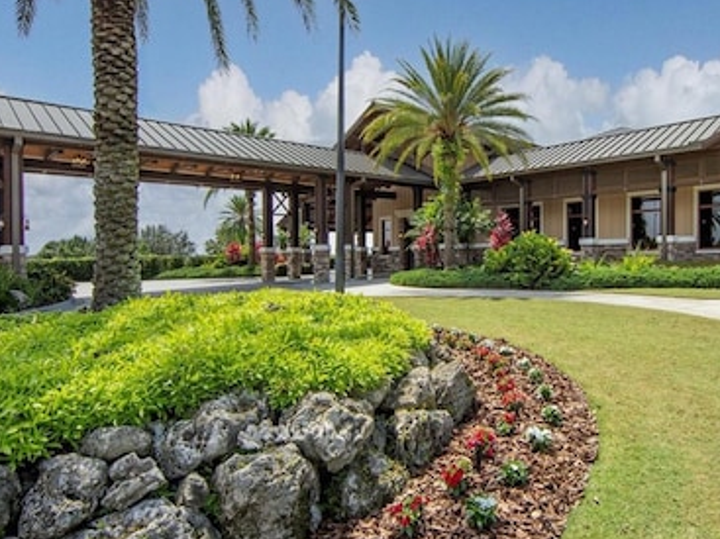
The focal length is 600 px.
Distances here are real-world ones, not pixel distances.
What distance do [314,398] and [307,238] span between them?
26374 mm

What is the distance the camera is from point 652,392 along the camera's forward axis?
5426 millimetres

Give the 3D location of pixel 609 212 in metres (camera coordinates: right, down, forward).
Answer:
(9.69, -2.19, 21.93)

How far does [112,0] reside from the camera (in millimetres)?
7387

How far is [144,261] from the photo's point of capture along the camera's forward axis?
117 feet

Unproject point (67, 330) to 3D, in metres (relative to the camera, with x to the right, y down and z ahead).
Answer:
(-2.57, 0.51, 5.99)

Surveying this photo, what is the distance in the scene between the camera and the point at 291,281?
82.7 ft

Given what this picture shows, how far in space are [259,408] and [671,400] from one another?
366cm

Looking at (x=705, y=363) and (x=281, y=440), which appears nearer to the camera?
(x=281, y=440)

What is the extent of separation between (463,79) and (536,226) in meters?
8.51

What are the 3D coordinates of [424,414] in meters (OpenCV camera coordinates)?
(0.49, 1.02, 4.37)

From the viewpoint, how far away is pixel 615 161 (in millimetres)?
19441

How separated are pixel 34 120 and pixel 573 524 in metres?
17.7

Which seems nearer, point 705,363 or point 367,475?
point 367,475

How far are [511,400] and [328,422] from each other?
195cm

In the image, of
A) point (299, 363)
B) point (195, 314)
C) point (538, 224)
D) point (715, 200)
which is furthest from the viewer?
point (538, 224)

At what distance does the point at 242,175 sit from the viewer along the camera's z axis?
952 inches

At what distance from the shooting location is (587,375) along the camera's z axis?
6123mm

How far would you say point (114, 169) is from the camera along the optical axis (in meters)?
7.52

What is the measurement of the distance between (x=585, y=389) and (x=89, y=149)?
1613 centimetres

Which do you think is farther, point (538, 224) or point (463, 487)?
point (538, 224)

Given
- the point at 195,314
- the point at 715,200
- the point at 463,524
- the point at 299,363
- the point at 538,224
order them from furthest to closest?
1. the point at 538,224
2. the point at 715,200
3. the point at 195,314
4. the point at 299,363
5. the point at 463,524

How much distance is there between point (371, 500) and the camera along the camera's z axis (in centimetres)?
378
